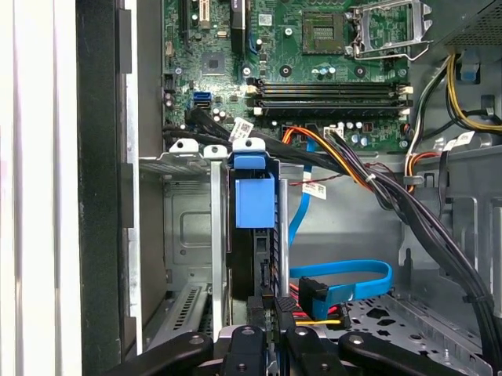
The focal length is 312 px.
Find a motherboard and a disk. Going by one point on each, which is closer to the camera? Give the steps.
Motherboard: pixel (315, 46), depth: about 31.1 cm
Disk: pixel (253, 235), depth: about 17.2 cm
Compare the depths: 17.2 < 31.1
Answer: disk
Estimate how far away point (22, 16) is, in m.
0.319
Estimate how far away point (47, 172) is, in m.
0.321
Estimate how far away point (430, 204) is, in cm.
26.5
